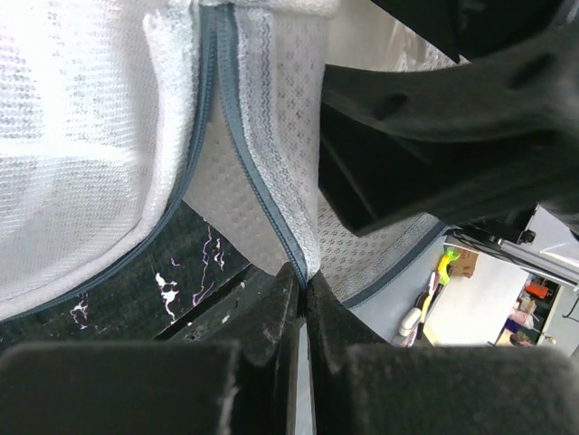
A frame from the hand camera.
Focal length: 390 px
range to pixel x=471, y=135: 79mm.
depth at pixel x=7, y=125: 99mm.
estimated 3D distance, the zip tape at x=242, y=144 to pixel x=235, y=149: 2mm.
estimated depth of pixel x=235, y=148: 98mm.
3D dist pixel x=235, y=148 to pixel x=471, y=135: 54mm.
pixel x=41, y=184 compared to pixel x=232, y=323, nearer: Pixel x=232, y=323.
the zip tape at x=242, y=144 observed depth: 97mm.
